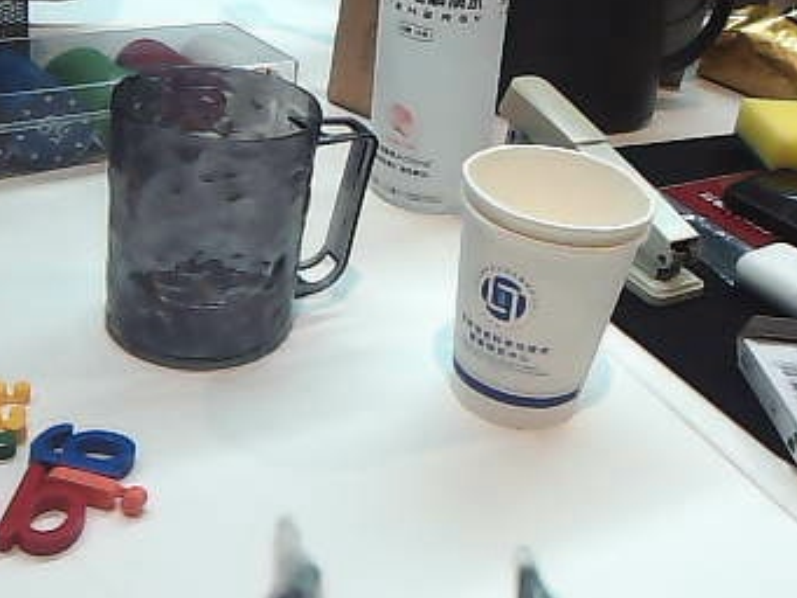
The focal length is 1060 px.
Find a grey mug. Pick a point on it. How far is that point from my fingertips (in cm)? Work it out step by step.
Where the fingertips would meet: pixel (412, 578), depth ≈ 9.6 cm
Grey mug: pixel (211, 216), depth ≈ 38.4 cm
Forward = object depth - fingertip depth = 38.4 - 9.6 = 28.8 cm
Right of the fingertips ≈ -9.9 cm
Down from the fingertips ≈ -1.9 cm
Total distance = sqrt(forward^2 + right^2 + down^2) = sqrt(28.8^2 + (-9.9)^2 + (-1.9)^2) = 30.5 cm
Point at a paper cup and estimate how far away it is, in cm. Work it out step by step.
Location: (550, 281)
Opposite edges: (545, 420), (559, 150)
Apparent size = sqrt((559 - 545)^2 + (420 - 150)^2) = 270 px
True size ≈ 10.7 cm
Distance from the camera = focal length * true size / apparent size = 1060 * 10.7 / 270 = 42.0 cm
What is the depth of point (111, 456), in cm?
35.5
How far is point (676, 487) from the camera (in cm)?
40.1
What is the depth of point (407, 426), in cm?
40.2
